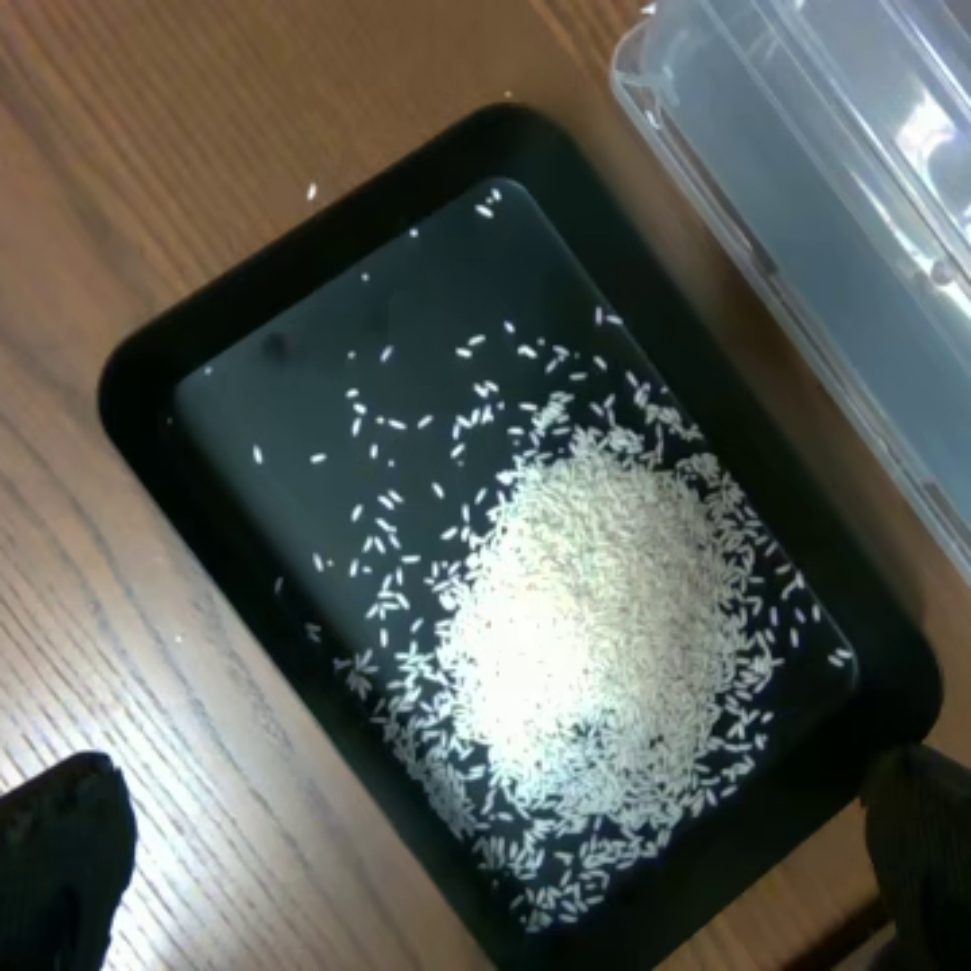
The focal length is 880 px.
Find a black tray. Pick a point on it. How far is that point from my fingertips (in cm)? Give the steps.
Where the fingertips would meet: pixel (484, 797), depth ≈ 9.5 cm
Black tray: pixel (333, 295), depth ≈ 32.7 cm
Forward = object depth − fingertip depth = 32.7 − 9.5 = 23.2 cm
Right of the fingertips ≈ -5.9 cm
Down from the fingertips ≈ -10.5 cm
Total distance = √(forward² + right² + down²) = √(23.2² + (-5.9)² + (-10.5)²) = 26.1 cm
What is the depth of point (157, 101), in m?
0.323
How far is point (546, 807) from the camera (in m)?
0.326
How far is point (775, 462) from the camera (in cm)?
33.4
